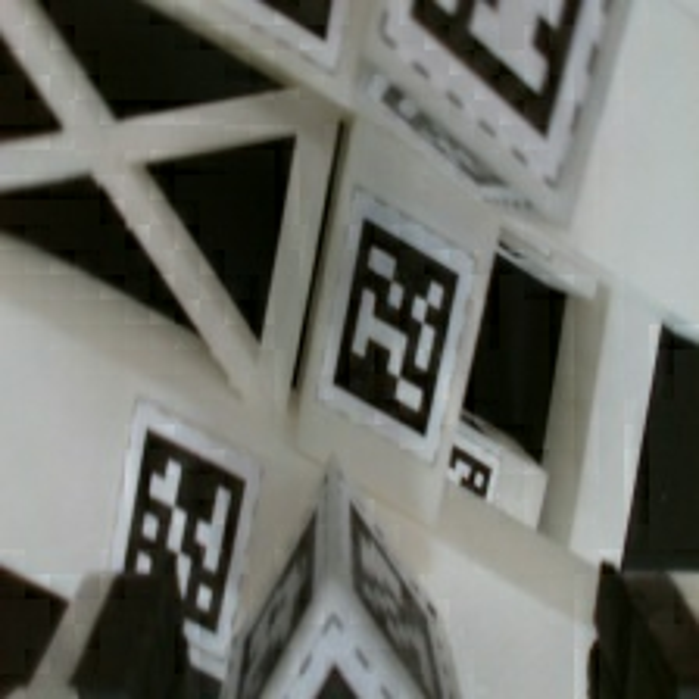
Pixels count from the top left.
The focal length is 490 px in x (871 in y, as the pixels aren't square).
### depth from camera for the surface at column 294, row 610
7.6cm or so.

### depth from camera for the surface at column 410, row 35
6.3cm or so.

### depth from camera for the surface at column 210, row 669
10.4cm or so.

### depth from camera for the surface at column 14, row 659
20.2cm or so.

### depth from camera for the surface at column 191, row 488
10.1cm or so.

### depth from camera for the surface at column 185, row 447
10.0cm or so.

